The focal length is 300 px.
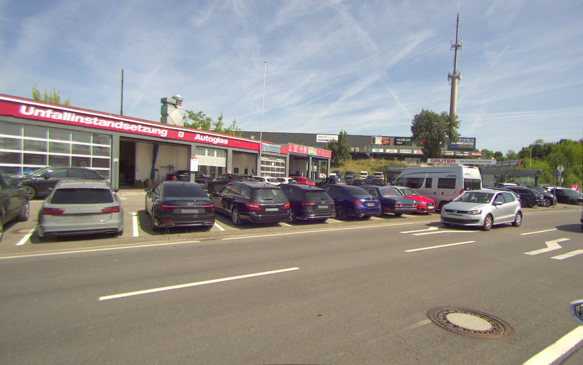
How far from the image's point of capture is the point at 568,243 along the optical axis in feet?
26.3

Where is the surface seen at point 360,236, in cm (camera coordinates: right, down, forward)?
(191, 143, 860)

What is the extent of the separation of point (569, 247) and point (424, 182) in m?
10.8

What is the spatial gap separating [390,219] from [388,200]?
5.45ft

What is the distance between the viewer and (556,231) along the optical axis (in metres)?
10.3

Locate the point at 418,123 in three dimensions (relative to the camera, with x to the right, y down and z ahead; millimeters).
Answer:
(26716, -12708, 64062)

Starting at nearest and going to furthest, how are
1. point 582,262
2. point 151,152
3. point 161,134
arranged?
1. point 582,262
2. point 161,134
3. point 151,152

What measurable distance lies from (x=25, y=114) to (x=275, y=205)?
14.5m

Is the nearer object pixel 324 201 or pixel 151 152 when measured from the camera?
pixel 324 201

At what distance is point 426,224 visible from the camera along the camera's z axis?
1170 cm

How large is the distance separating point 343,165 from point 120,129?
54603 millimetres

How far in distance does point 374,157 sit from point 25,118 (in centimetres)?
6619

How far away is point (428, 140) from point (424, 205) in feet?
179

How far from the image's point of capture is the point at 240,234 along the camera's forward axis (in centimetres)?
870

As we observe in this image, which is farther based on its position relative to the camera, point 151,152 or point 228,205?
point 151,152

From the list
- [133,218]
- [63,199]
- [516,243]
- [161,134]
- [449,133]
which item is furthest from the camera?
[449,133]

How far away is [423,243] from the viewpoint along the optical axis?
25.5 ft

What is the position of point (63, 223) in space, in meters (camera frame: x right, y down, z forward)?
(-5.47, 0.89, 7.09)

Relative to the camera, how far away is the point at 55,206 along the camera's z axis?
280 inches

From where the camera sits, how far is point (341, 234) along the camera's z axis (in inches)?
356

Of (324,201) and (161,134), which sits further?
(161,134)

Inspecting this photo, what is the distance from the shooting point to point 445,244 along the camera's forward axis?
7616 millimetres

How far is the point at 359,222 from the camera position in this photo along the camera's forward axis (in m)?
11.8
